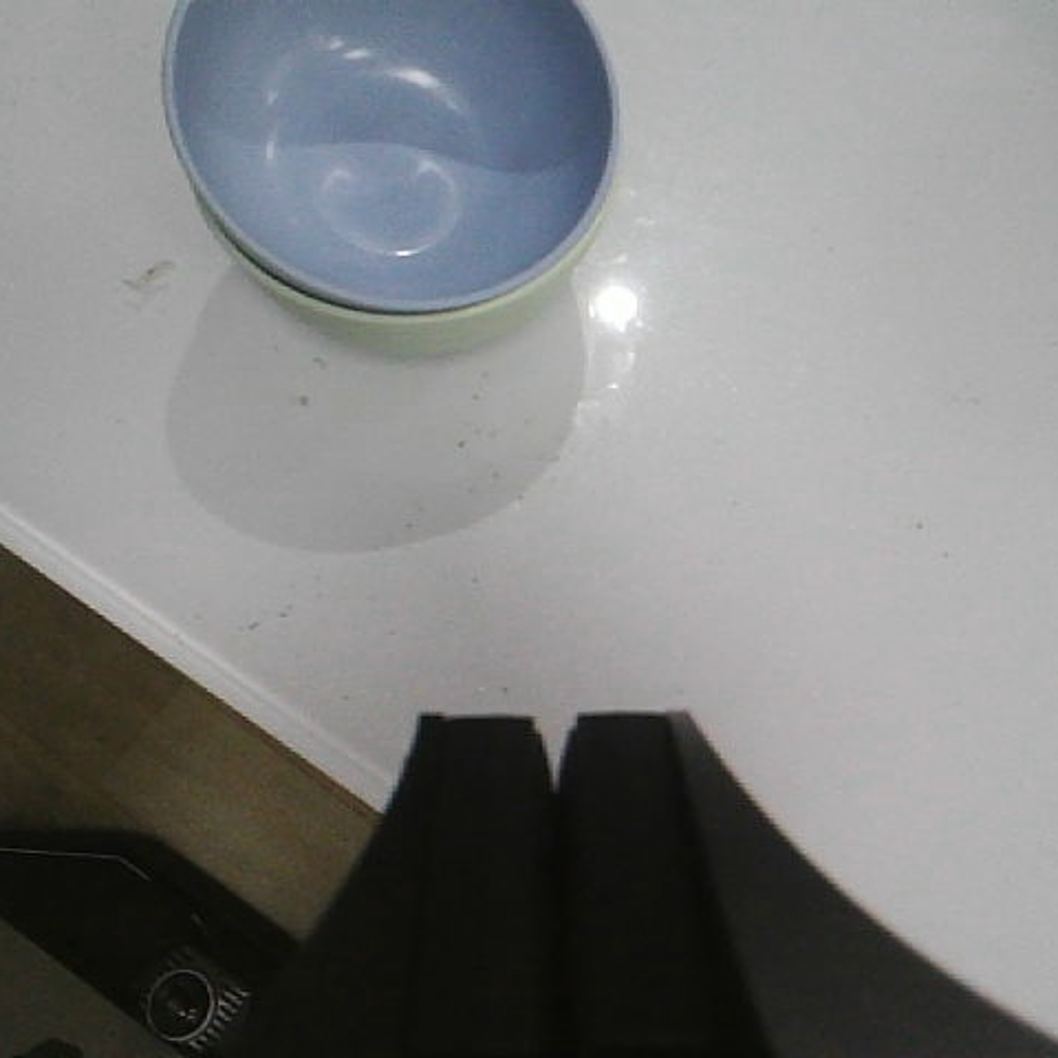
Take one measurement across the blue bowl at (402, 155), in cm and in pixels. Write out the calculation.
True size ≈ 12.9 cm
Edges: (179, 156), (613, 156)
Size in the image = 613 − 179 = 434 px
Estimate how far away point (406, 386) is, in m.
0.37
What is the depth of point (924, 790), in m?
0.33
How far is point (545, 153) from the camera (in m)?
0.37
